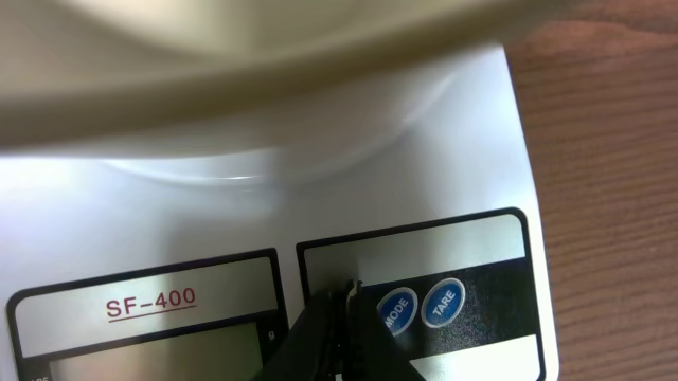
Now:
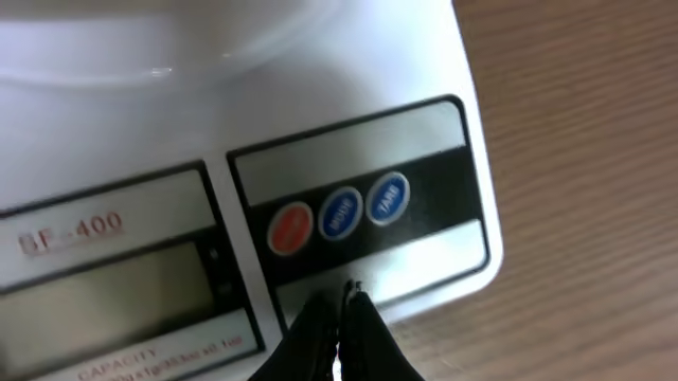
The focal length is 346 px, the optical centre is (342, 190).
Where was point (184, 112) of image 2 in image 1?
[266, 203]
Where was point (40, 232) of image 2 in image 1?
[126, 299]
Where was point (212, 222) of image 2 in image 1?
[274, 306]
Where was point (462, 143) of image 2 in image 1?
[522, 256]
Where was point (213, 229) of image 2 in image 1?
[274, 312]
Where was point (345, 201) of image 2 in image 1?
[401, 301]
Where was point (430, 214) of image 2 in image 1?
[485, 323]
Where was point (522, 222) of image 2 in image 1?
[579, 337]
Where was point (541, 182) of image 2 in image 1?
[602, 296]
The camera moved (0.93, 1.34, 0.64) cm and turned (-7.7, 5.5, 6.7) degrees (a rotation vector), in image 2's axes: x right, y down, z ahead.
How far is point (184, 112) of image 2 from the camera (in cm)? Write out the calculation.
Same point in image 1: (266, 203)
Lens distortion: small
Corrected for the turn = (266, 203) rotated by (7.7, -5.5, -6.7) degrees = (229, 167)
Parallax in y = 167 − 112 = 55 px
Pixels from centre = 167 − 190 = -23 px
Depth = (focal length × move down − pixels from centre × move ahead) ÷ parallax = (346 × 1.34 − (-23) × 0.64) ÷ 55 = (463.64 − (-14.72)) ÷ 55 = 478.36 ÷ 55 = 8.7 cm
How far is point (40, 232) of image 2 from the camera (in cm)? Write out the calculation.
Same point in image 1: (126, 299)
Lens distortion: small
Corrected for the turn = (126, 299) rotated by (7.7, -5.5, -6.7) degrees = (99, 282)
Parallax in x = 99 − 40 = 59 px
Pixels from centre = 99 − 342 = -243 px
Depth = (focal length × move right − pixels from centre × move ahead) ÷ parallax = (346 × 0.93 − (-243) × 0.64) ÷ 59 = (321.78 − (-155.52)) ÷ 59 = 477.3 ÷ 59 = 8.1 cm
